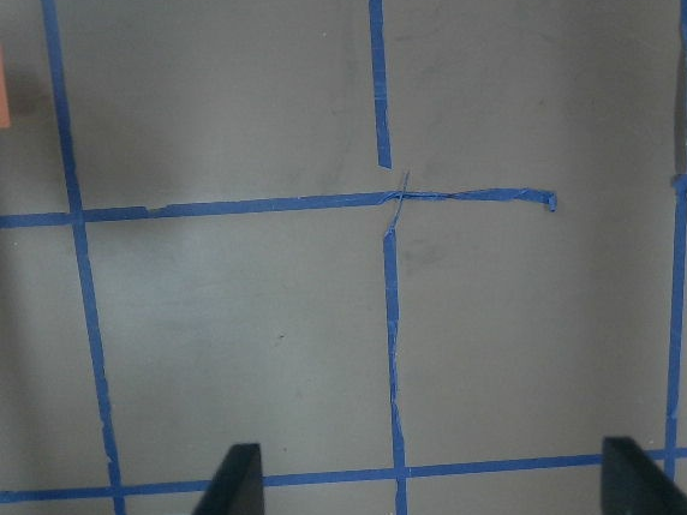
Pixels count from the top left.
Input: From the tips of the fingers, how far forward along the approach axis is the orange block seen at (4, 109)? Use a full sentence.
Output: Moving straight along its axis, the tool tip reaches the level of the orange block seen at (4, 109) after 214 millimetres.
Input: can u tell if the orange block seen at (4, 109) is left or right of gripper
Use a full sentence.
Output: Horizontally, the orange block seen at (4, 109) is offset from the gripper to the left.
